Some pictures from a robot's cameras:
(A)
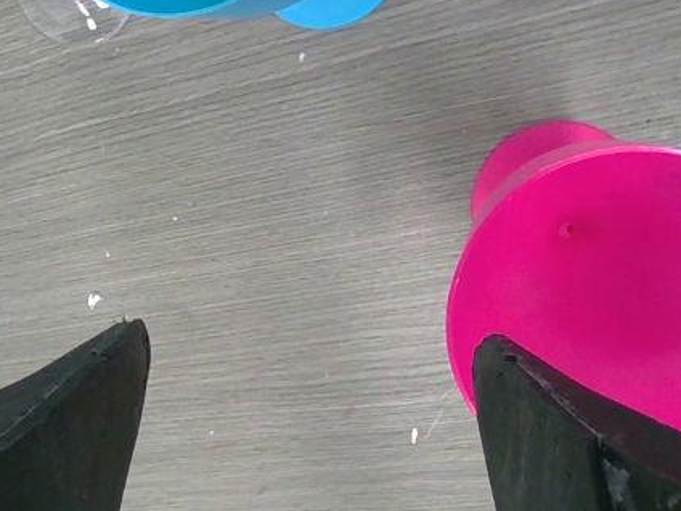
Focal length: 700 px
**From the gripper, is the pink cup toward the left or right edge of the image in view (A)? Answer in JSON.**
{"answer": "right"}

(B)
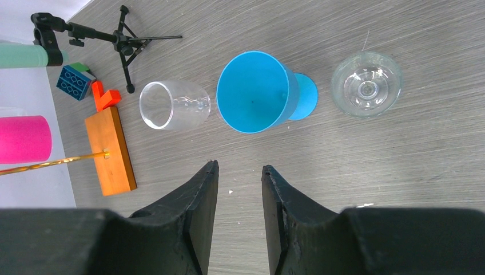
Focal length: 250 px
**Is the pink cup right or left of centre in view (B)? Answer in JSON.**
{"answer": "left"}

